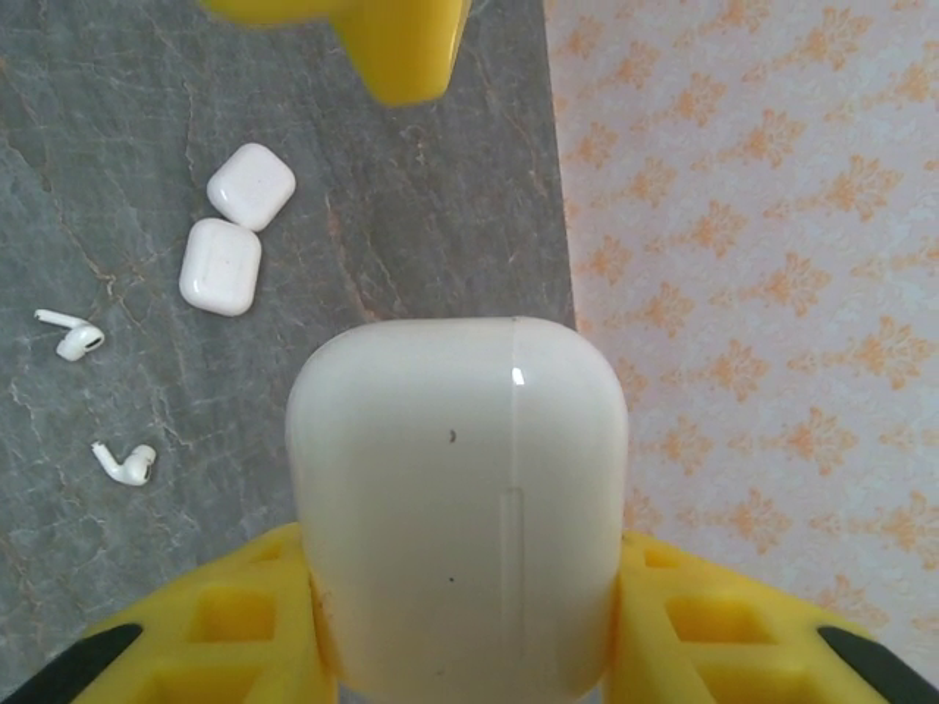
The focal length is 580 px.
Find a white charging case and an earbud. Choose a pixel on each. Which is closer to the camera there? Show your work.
White charging case: pixel (458, 446), depth ≈ 6.6 cm
Earbud: pixel (82, 338), depth ≈ 30.6 cm
Compare the depths: 6.6 < 30.6
Answer: white charging case
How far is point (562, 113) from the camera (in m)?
0.716
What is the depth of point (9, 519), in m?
0.280
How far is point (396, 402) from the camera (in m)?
0.066
